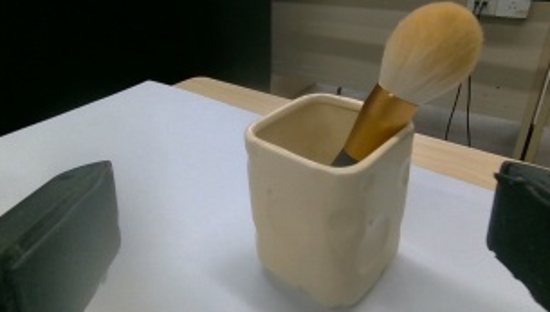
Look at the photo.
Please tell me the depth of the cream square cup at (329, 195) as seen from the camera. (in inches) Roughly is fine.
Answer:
8 inches.
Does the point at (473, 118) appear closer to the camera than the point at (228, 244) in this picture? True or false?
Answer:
False.
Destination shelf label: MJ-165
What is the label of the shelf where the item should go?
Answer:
The item should go to the shelf labelled MJ-165.
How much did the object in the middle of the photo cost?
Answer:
Can't tell from the photo.
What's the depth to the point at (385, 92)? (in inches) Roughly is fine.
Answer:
8 inches.
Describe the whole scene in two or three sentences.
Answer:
A cream, square-sided cup with a dimpled surface stands on a white surface with a wooden edge behind it, and a fluffy brush with a gold-coloured collar leans inside it. Dark gripper fingers show at the left and right edges. Behind the table are a dark area on the left and a wood-toned background with some cables on the right.
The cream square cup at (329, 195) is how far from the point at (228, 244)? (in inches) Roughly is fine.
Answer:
5 inches.
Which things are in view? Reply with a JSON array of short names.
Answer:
["cream square cup", "fluffy brush", "white surface", "wooden edge", "dark gripper fingers", "cables"]
